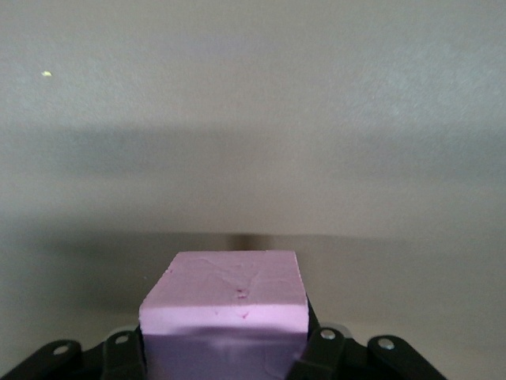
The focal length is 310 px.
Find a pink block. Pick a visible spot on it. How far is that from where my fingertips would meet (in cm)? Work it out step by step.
Where the fingertips would meet: at (234, 302), depth ≈ 16.4 cm
Pink block: at (224, 316), depth ≈ 10.7 cm
Forward = object depth - fingertip depth = 10.7 - 16.4 = -5.7 cm
Right of the fingertips ≈ 0.0 cm
Down from the fingertips ≈ -1.6 cm
Distance = √(forward² + right² + down²) = √((-5.7)² + 0.0² + (-1.6)²) = 5.9 cm
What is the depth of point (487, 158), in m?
0.184
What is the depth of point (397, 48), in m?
0.174
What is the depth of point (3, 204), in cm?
21.4
